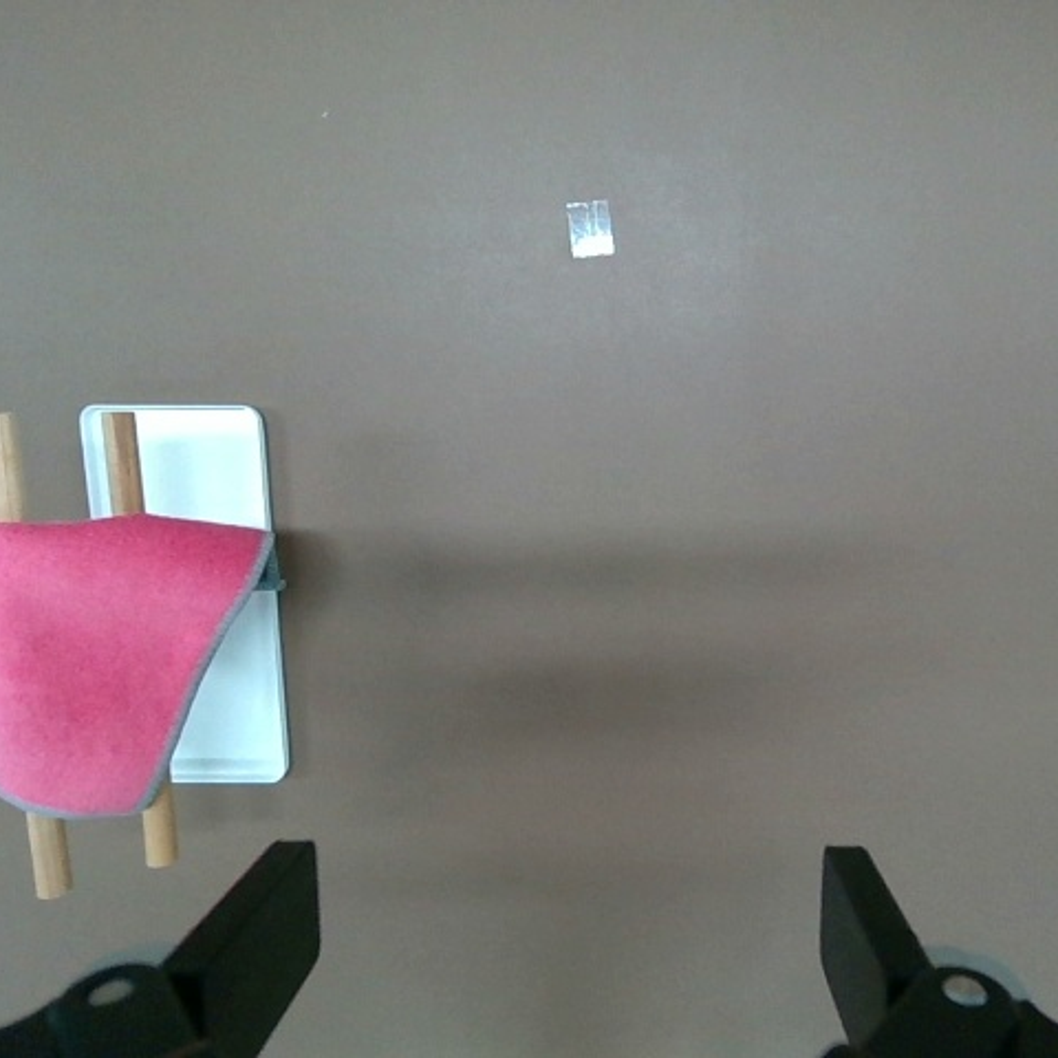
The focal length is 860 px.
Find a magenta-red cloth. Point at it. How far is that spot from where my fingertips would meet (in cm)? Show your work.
Where the fingertips would meet: pixel (574, 861), depth ≈ 16.4 cm
Magenta-red cloth: pixel (104, 616), depth ≈ 41.6 cm
Forward = object depth - fingertip depth = 41.6 - 16.4 = 25.2 cm
Right of the fingertips ≈ -24.7 cm
Down from the fingertips ≈ -2.4 cm
Distance = sqrt(forward^2 + right^2 + down^2) = sqrt(25.2^2 + (-24.7)^2 + (-2.4)^2) = 35.4 cm
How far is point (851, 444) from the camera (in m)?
0.523
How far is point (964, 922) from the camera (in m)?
0.581
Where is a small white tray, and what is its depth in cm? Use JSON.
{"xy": [203, 452], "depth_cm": 52.0}
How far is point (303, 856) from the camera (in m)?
0.143
